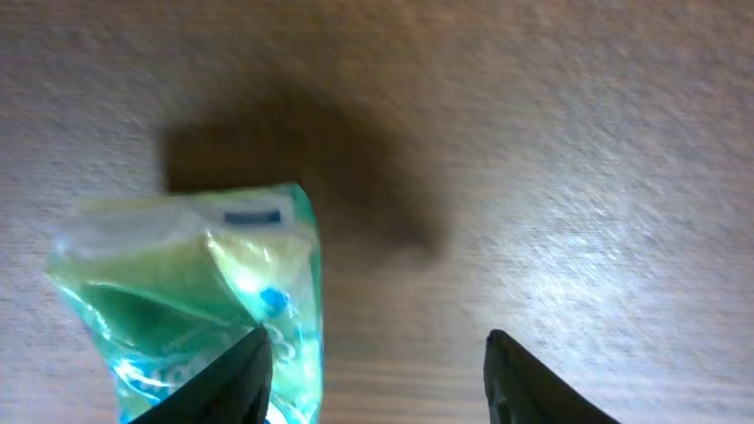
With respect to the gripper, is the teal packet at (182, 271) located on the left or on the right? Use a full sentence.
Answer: Horizontally, the teal packet at (182, 271) is offset from the gripper to the left.
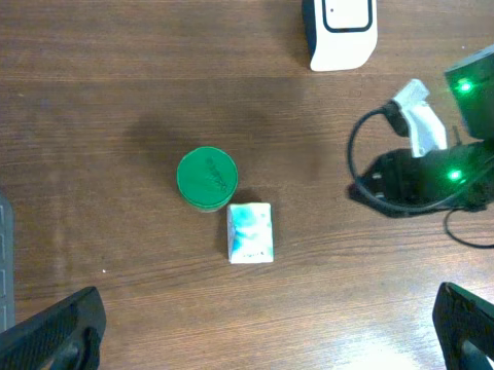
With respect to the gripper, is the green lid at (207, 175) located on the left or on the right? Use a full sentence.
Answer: Horizontally, the green lid at (207, 175) is offset from the gripper to the left.
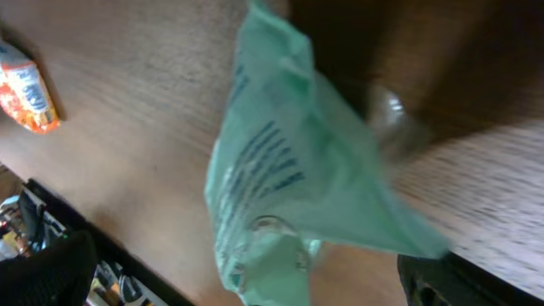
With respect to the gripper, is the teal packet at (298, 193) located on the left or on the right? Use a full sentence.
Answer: Horizontally, the teal packet at (298, 193) is offset from the gripper to the right.
